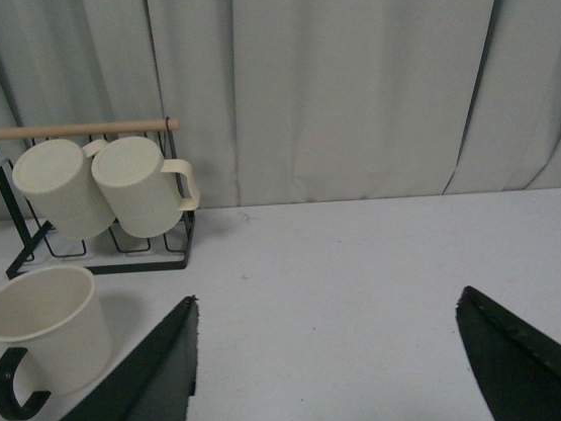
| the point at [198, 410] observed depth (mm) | 352 |
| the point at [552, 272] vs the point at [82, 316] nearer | point at [82, 316] |
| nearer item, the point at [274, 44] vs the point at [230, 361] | point at [230, 361] |
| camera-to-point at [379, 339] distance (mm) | 417 |
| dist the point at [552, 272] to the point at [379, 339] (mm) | 260 |
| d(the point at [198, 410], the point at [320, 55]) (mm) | 415 |
